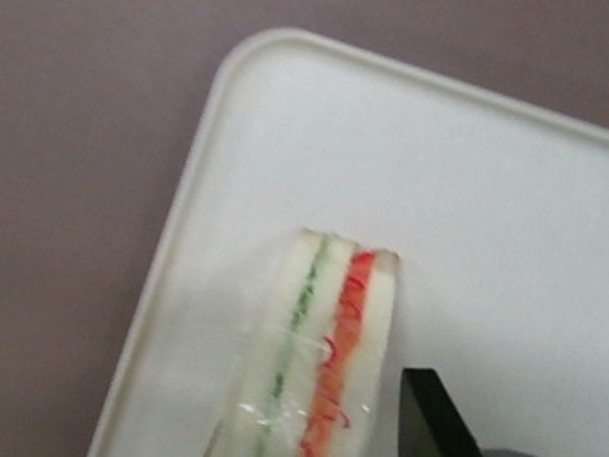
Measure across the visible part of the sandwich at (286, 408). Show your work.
True size ≈ 5.7 cm
Opposite edges: (232, 388), (369, 440)
Size in pixels = √((369 − 232)² + (440 − 388)²) = 147 px
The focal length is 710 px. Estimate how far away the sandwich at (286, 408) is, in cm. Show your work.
Depth = focal length × true size ÷ size in pixels = 710 × 5.7 ÷ 147 = 27.5 cm
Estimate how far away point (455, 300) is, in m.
0.317
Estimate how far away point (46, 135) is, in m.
0.340
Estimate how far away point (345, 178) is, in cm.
32.3
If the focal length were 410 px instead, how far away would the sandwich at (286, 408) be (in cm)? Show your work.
Depth = focal length × true size ÷ size in pixels = 410 × 5.7 ÷ 147 = 15.9 cm
